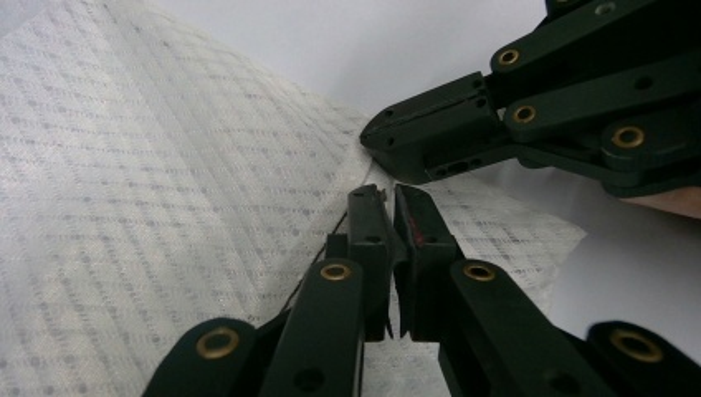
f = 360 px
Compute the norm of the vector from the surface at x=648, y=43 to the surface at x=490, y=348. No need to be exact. About 9 cm, straight-line.
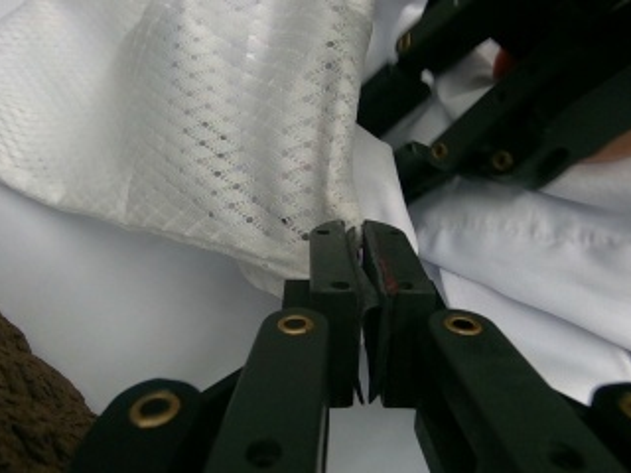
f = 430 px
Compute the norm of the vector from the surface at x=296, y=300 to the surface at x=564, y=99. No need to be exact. About 9 cm, straight-line.
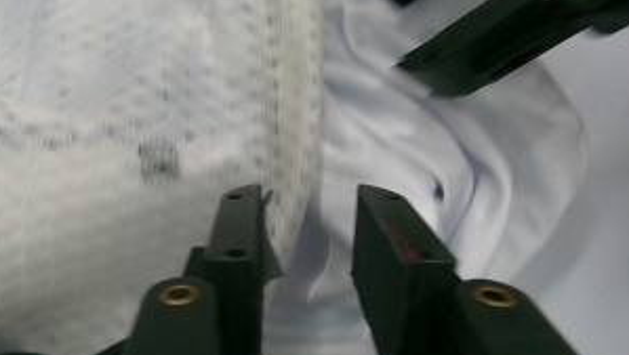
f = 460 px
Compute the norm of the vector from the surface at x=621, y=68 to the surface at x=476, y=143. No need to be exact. About 14 cm, straight-line.
